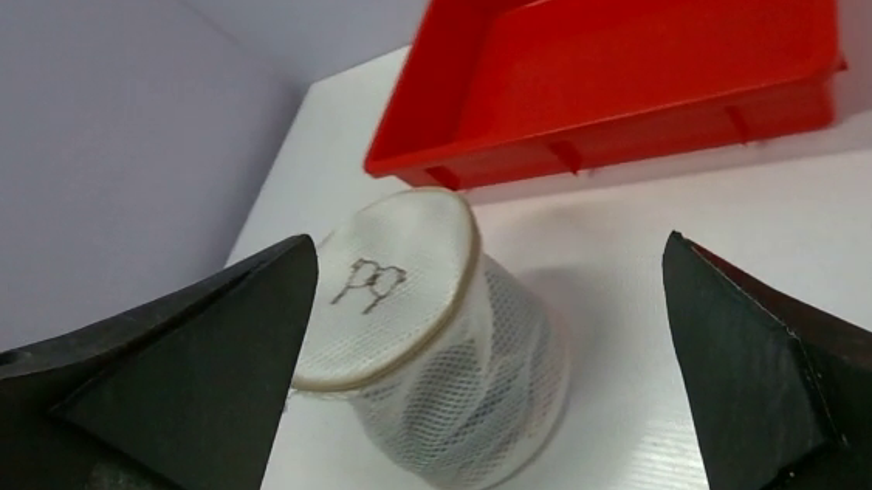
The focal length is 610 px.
After going 100 mm forward, am I still short of the laundry bag @ x=434, y=351? -> No.
